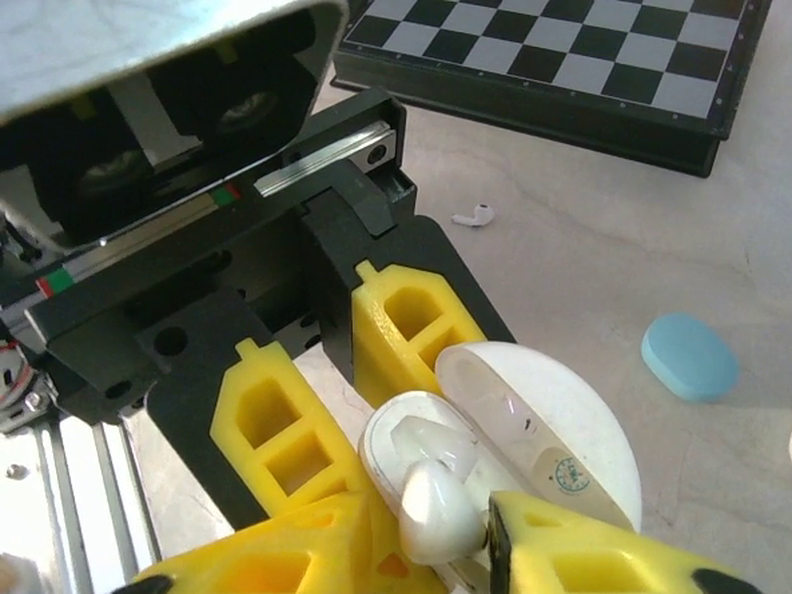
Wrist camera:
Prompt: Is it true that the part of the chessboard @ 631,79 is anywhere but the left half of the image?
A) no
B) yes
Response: B) yes

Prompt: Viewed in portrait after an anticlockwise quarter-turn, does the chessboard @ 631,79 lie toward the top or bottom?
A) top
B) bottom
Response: A) top

